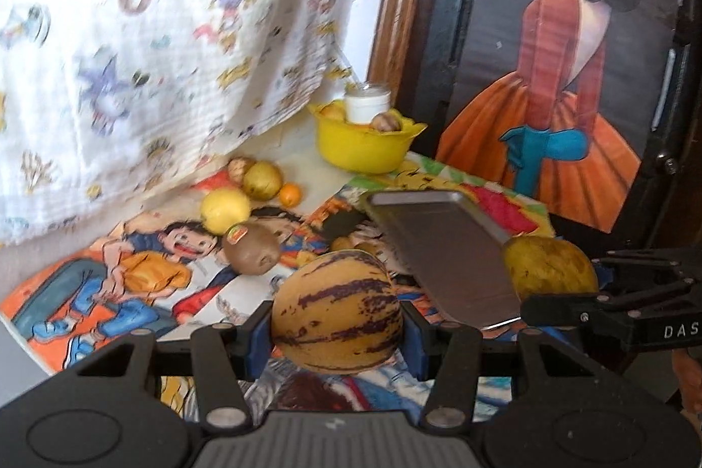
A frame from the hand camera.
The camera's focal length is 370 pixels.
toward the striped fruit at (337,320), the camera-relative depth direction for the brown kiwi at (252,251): closer
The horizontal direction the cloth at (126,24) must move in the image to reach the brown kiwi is right.
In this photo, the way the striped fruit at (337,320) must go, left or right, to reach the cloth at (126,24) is left.
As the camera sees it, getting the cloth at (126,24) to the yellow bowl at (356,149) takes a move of 20.9 cm right, 4.4 cm down and 38.1 cm forward.
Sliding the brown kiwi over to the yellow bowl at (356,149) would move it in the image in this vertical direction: up.
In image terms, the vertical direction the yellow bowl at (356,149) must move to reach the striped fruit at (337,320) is down.
